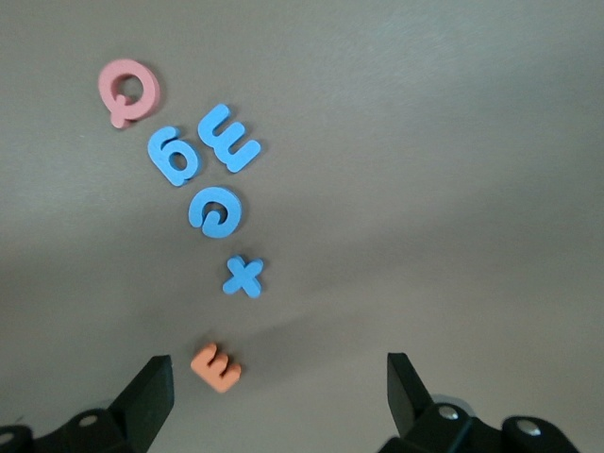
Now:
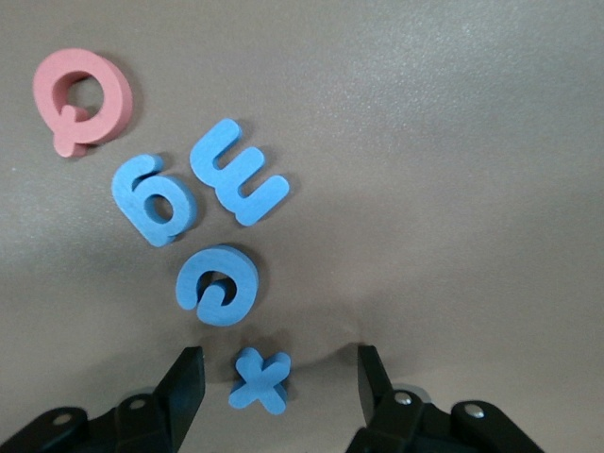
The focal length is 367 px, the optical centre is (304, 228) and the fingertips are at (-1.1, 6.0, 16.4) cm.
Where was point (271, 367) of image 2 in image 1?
[250, 265]
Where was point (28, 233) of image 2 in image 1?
[90, 179]
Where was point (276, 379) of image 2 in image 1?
[253, 273]
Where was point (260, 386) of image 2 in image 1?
[242, 278]
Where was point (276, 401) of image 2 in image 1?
[254, 287]
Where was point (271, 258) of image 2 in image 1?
[250, 194]
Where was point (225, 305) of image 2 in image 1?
[220, 224]
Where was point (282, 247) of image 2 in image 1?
[257, 187]
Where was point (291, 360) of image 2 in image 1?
[263, 261]
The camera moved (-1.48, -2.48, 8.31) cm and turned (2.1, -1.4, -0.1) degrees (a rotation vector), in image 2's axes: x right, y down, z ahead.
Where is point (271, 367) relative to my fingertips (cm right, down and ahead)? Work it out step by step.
In image 1: (250, 265)
Lens distortion: small
Without the rotation = (250, 265) rotated by (-2.1, 1.4, 0.1) degrees = (259, 278)
Shift in y = 278 - 367 = -89 px
Pixels from centre = 278 - 228 = 50 px
Depth = (focal length · move down - pixels from centre · move ahead) / shift = (367 · (-2.48) - 50 · 8.31) / (-89) = (-910.16 - 415.5) / (-89) = -1325.66 / (-89) = 14.9 cm
Right of the camera = (x - centre x) · depth / focal length = (271 - 304) · 14.9 / 367 = -1.3 cm
Down from the camera = (y - centre y) · depth / focal length = (367 - 228) · 14.9 / 367 = 5.6 cm
From the fingertips = (right, down, depth) - fingertips = (-1.3, 5.6, 14.9) - (-1.1, 6.0, 16.4) = (-0.2, -0.4, -1.5) cm
Is that point where the fingertips would close? yes
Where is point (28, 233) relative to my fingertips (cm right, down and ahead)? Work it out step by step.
In image 1: (90, 179)
Lens distortion: small
Without the rotation = (90, 179) rotated by (-2.1, 1.4, 0.1) degrees = (103, 193)
Shift in x = 103 - 28 = 75 px
Pixels from centre = 103 - 304 = -201 px
Depth = (focal length · move right - pixels from centre · move ahead) / shift = (367 · (-1.48) - (-201) · 8.31) / 75 = (-543.16 - (-1670.31)) / 75 = 1127.15 / 75 = 15.0 cm
Right of the camera = (x - centre x) · depth / focal length = (28 - 304) · 15.0 / 367 = -11.3 cm
Down from the camera = (y - centre y) · depth / focal length = (233 - 228) · 15.0 / 367 = 0.2 cm
From the fingertips = (right, down, depth) - fingertips = (-11.3, 0.2, 15.0) - (-1.1, 6.0, 16.4) = (-10.2, -5.8, -1.4) cm
Is that point where the fingertips would close? no
